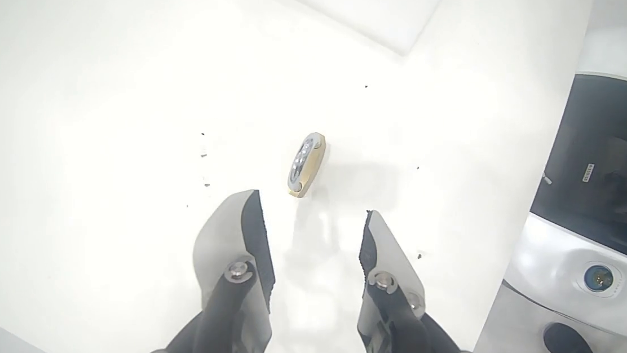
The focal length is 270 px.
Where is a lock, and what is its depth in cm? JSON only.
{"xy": [305, 163], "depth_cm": 15.3}
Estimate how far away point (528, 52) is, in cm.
19.1
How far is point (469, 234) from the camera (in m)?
0.206
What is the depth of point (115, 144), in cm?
22.1
